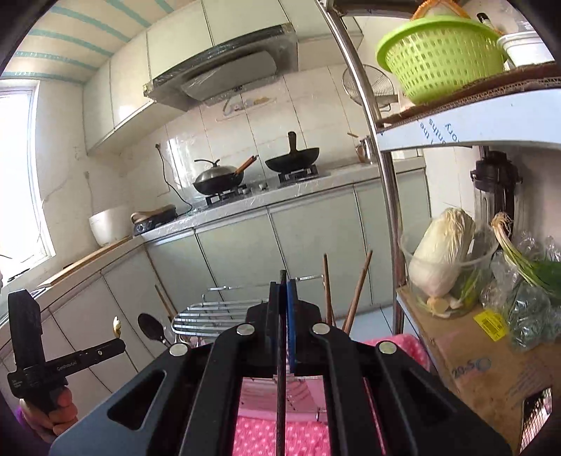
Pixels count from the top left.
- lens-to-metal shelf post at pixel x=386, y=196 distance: 45.8 cm.
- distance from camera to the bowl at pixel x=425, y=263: 34.4 cm.
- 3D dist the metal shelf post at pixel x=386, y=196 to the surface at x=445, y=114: 30.4 cm.
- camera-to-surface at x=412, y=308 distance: 40.5 cm.
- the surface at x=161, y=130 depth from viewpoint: 142.1 cm.
